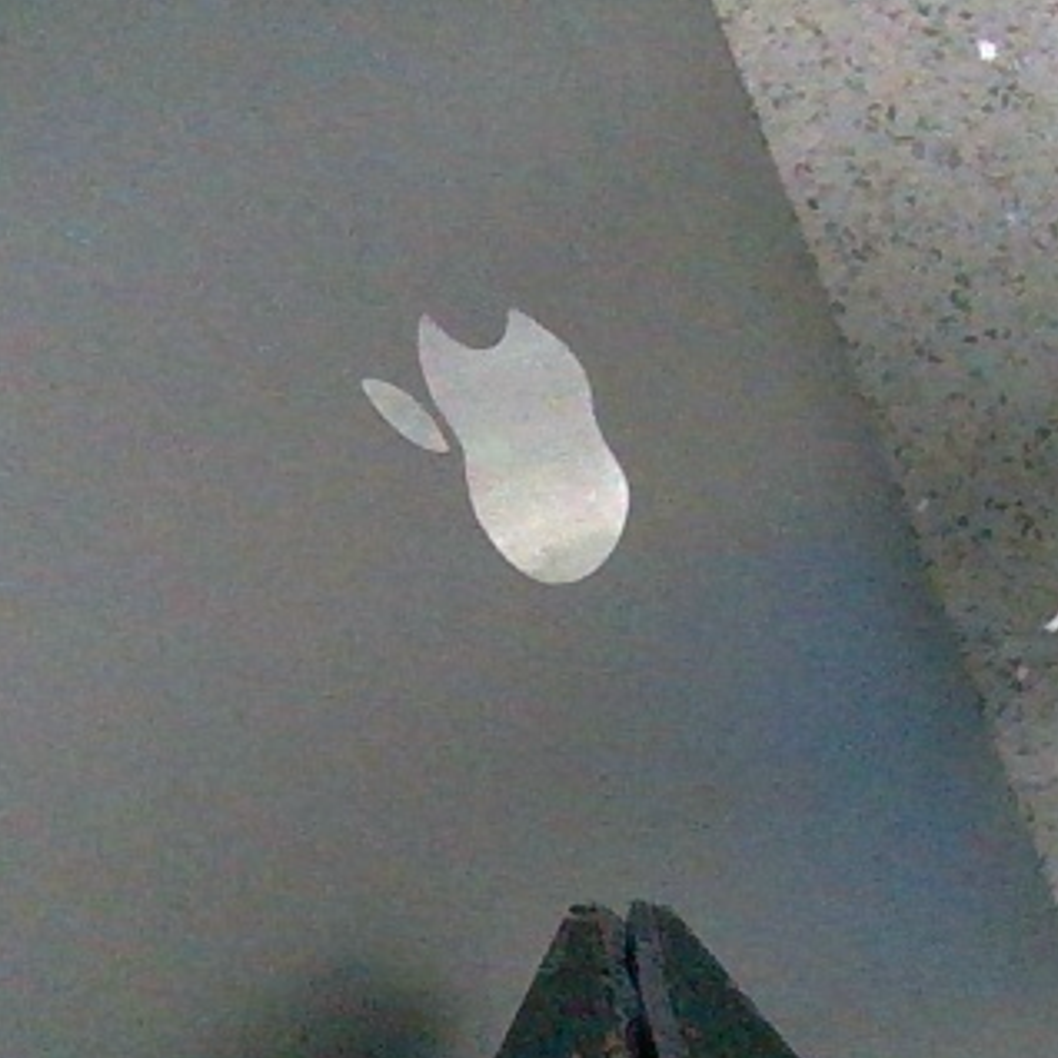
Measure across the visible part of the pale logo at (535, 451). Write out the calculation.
Actual span ≈ 4.6 cm
Endpoints: (423, 321), (616, 545)
Span in the image = √((616 - 423)² + (545 - 321)²) = 296 px
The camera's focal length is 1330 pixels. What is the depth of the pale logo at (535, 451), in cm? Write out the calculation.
Distance from the camera = focal length × actual span / span in the image = 1330 × 4.6 / 296 = 20.7 cm
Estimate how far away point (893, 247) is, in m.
0.234
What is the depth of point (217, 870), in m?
0.177
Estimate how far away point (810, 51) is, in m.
0.237
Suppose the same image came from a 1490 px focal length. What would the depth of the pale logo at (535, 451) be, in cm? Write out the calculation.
Distance from the camera = focal length × actual span / span in the image = 1490 × 4.6 / 296 = 23.2 cm
